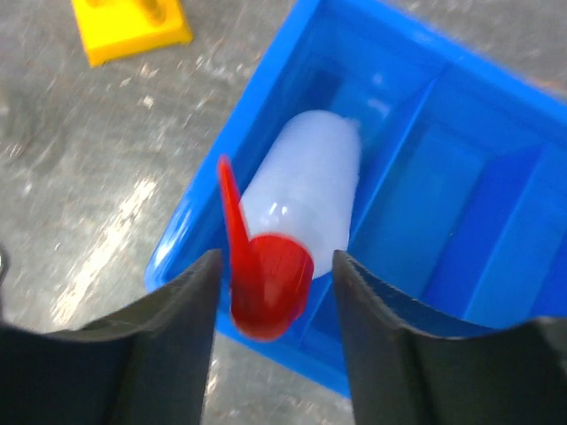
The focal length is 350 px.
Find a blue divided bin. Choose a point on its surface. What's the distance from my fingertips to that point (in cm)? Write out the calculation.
Where the fingertips would meet: pixel (277, 261), depth ≈ 14.9 cm
Blue divided bin: pixel (459, 216), depth ≈ 26.5 cm
Forward = object depth − fingertip depth = 26.5 − 14.9 = 11.6 cm
Right of the fingertips ≈ 13.8 cm
Down from the fingertips ≈ -1.8 cm
Total distance = √(forward² + right² + down²) = √(11.6² + 13.8² + (-1.8)²) = 18.1 cm
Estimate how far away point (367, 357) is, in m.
0.093
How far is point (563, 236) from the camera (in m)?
0.270
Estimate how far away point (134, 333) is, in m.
0.067
